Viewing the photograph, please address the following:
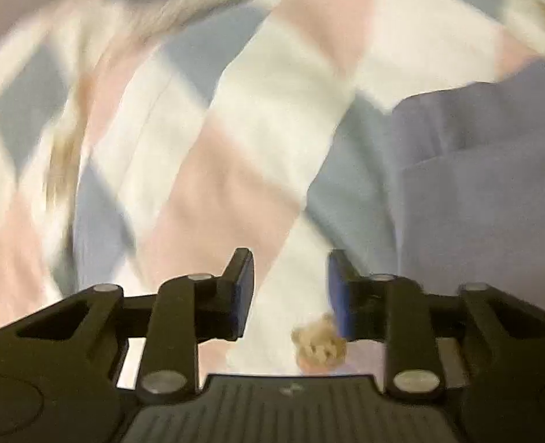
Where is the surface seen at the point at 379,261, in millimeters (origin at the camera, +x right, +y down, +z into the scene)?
(65, 26, 258)

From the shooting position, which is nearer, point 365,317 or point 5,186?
point 365,317

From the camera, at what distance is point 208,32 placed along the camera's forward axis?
435 millimetres

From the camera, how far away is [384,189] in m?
0.282

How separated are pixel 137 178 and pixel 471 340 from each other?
351 mm

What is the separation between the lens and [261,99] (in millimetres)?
362

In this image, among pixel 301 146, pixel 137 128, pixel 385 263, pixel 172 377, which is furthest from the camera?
pixel 137 128

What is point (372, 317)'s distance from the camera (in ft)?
0.332

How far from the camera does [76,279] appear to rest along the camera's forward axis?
36.7 cm

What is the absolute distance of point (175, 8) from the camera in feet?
1.489

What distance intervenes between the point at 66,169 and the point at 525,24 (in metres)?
0.465

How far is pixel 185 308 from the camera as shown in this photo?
91mm

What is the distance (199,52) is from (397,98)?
0.706ft

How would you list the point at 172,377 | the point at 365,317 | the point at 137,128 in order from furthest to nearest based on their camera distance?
the point at 137,128
the point at 365,317
the point at 172,377

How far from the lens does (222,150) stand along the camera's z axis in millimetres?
364

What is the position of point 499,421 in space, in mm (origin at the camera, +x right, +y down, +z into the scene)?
(32, 31, 52)

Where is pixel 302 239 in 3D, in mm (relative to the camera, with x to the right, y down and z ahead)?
(20, 12, 295)

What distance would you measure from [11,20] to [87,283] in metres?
1.677

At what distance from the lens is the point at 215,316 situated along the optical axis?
102 mm

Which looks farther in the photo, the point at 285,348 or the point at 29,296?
the point at 29,296

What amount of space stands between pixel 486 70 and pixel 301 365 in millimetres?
246

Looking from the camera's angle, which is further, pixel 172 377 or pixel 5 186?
pixel 5 186

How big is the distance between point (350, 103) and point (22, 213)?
0.371m
